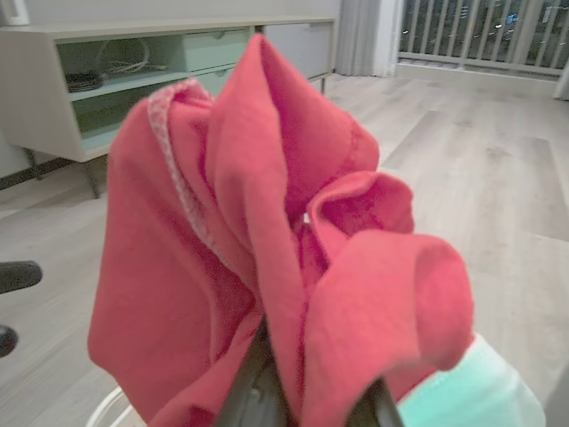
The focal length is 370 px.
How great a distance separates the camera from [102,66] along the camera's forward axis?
1535mm

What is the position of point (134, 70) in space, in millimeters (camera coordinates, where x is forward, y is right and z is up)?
(1545, -598, 572)

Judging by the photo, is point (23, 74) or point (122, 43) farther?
point (122, 43)

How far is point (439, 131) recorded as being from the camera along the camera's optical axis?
2146 millimetres

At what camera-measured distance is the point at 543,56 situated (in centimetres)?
336.3

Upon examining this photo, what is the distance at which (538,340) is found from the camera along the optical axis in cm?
77.0

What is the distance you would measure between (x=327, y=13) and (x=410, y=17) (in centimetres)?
100.8

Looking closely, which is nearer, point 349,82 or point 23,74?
point 23,74

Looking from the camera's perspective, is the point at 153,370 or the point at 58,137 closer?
the point at 153,370

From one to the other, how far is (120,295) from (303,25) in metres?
2.423

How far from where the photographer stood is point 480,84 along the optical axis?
3.431 meters

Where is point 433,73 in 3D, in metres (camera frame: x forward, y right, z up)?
(3.650, 1.482, 1.385)

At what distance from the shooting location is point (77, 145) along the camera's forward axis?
1.224 meters

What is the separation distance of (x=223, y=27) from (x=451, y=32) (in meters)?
2.900

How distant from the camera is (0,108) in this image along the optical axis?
135.1 centimetres

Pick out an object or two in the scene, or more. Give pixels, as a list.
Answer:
- white-railed balcony window (480, 21)

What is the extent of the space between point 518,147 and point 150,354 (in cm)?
225.8

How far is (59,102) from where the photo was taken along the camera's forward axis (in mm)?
1166
